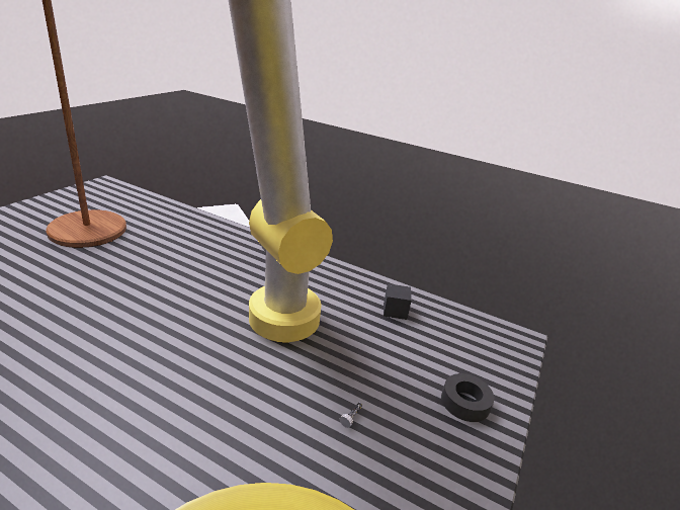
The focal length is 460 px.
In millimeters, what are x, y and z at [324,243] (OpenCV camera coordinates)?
(-20, -14, 569)

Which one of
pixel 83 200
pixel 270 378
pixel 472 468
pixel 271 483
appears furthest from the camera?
pixel 83 200

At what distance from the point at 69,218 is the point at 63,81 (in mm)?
245

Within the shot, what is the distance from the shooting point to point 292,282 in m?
0.588

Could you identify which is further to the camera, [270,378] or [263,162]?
[270,378]

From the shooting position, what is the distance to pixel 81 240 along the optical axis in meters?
0.753

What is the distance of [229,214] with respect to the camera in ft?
5.930

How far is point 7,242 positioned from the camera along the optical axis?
2.453ft

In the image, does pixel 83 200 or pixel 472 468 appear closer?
pixel 472 468

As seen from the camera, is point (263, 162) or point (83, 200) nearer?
point (263, 162)

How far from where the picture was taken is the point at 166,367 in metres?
0.550

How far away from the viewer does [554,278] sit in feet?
8.904

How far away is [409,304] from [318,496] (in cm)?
32.1

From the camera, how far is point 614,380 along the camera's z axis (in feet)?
6.551

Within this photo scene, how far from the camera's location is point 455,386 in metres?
0.553

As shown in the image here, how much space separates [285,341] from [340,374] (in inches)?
3.44

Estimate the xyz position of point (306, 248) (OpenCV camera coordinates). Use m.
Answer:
(-0.042, -0.008, 0.556)

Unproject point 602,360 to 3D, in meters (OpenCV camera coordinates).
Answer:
(1.182, 0.477, 2.107)

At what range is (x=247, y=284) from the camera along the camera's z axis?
2.362ft

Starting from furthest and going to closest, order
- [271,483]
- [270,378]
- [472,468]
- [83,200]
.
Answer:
[83,200]
[270,378]
[472,468]
[271,483]

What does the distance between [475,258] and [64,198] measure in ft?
7.742

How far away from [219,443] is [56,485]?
146 millimetres

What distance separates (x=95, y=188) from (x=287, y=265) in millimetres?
634
